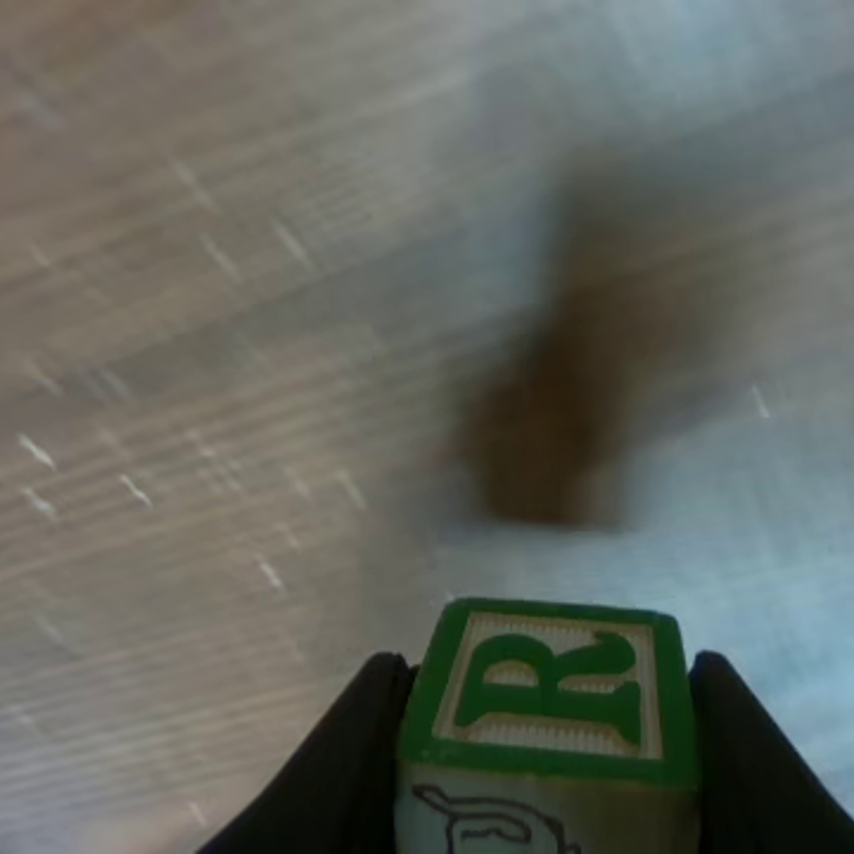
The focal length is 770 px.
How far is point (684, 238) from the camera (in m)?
0.12
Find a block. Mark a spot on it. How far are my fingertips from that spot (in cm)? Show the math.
Where the fingertips would meet: at (518, 702), depth ≈ 9.5 cm
Block: at (549, 746), depth ≈ 7.6 cm
Ahead = object depth − fingertip depth = 7.6 − 9.5 = -1.9 cm
Right of the fingertips ≈ 0.3 cm
Down from the fingertips ≈ -0.3 cm
Straight-line distance = √(ahead² + right² + down²) = √((-1.9)² + 0.3² + (-0.3)²) = 1.9 cm
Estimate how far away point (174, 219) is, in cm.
12.4
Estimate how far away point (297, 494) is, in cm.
13.7
